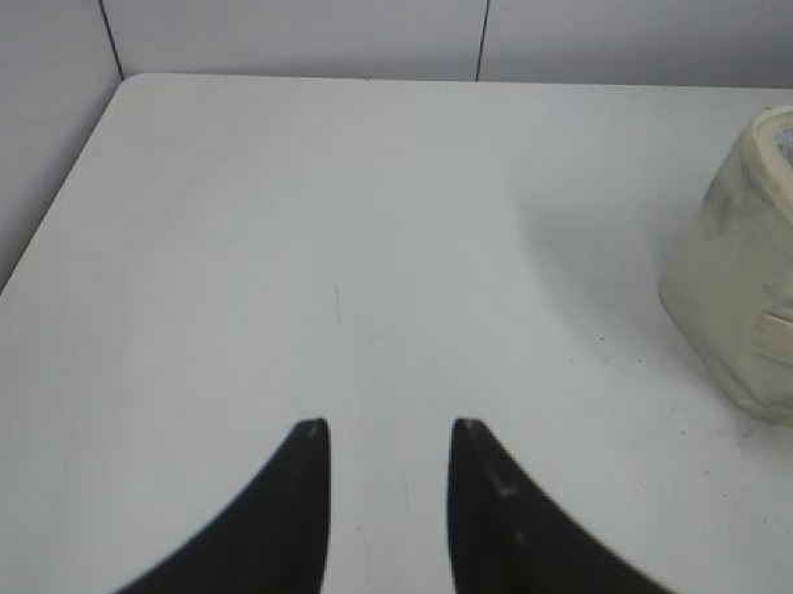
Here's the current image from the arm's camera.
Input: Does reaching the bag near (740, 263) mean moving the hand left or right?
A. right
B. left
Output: A
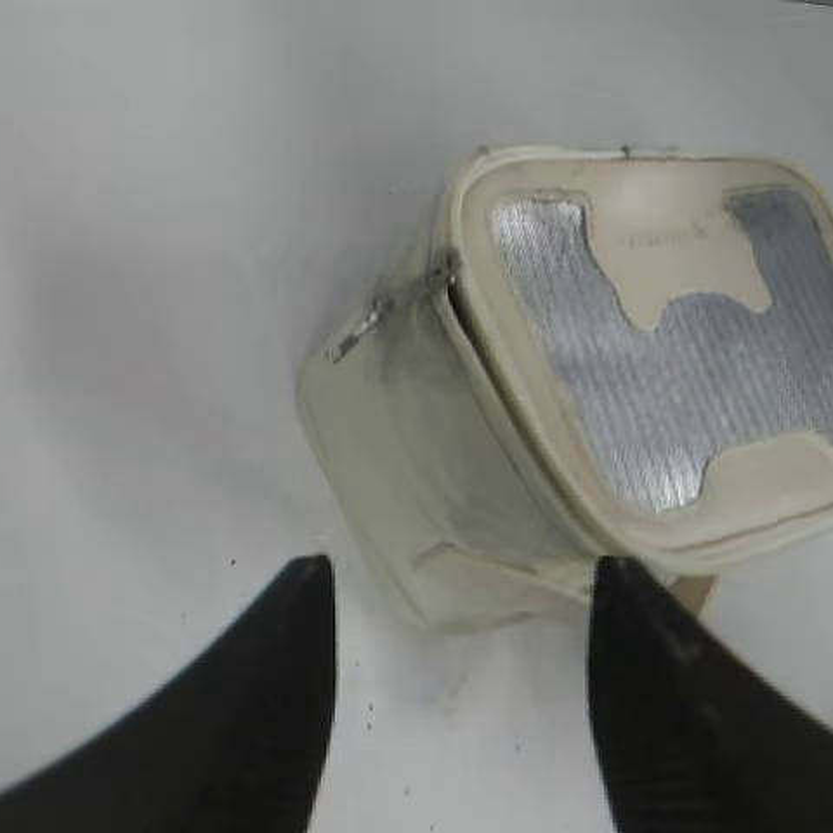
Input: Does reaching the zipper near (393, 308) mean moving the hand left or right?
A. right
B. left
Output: B
